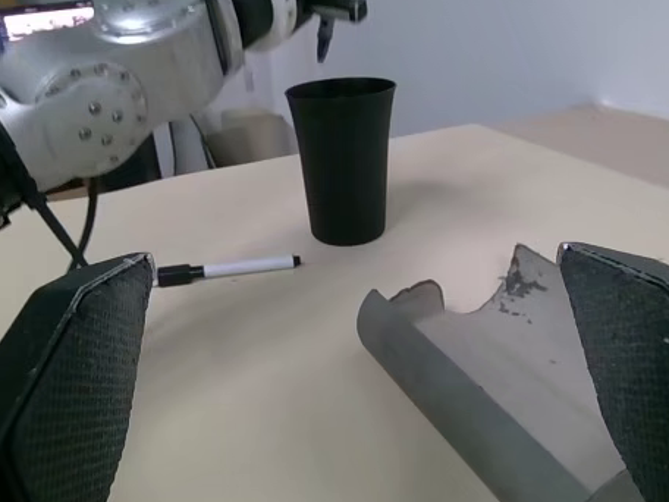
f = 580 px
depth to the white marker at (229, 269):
16 in
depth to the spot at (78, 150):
10 in
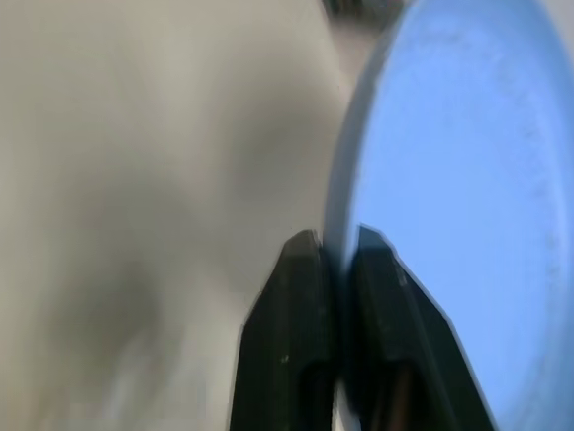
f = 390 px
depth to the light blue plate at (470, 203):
6 in
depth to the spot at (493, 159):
6 in
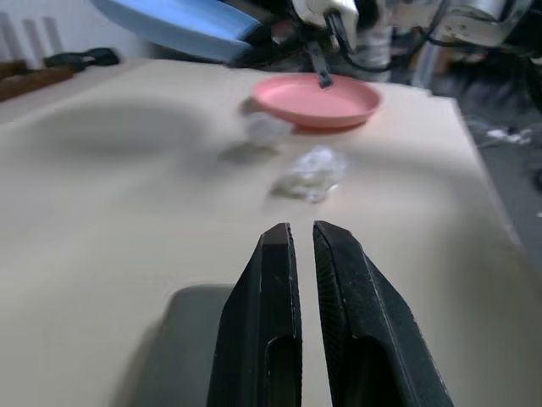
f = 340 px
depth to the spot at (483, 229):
12 in
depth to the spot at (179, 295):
8 in
